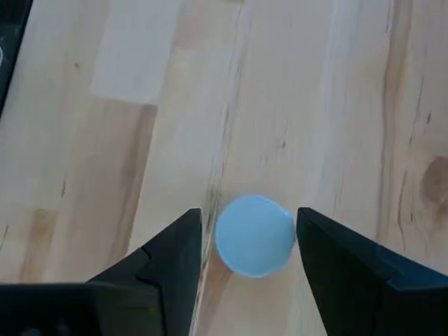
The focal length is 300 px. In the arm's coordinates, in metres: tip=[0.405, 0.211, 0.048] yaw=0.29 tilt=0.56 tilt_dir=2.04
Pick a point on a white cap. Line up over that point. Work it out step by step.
White cap: at (256, 234)
Going straight down, the gripper lands at: (254, 220)
Error right in the picture ≈ 0.001 m
Error up in the picture ≈ -0.004 m
Picture right, in the arm's axes = (cos(yaw), sin(yaw)) = (cos(0.29), sin(0.29)) = (0.958, 0.286)
Picture up, in the arm's axes = (-sin(yaw), cos(yaw)) = (-0.286, 0.958)
Move = error right * picture right + error up * picture up = 0.001 * (0.958, 0.286) + (-0.004) * (-0.286, 0.958) = (0.002, -0.004) m
Target = tip + move = (0.405, 0.211) + (0.002, -0.004) = (0.407, 0.207) m
Distance to move = sqrt(0.002^2 + (-0.004)^2) = 0.004 m
Lined up before moving (within 0.02 m)? 0.004 < 0.02, so yes
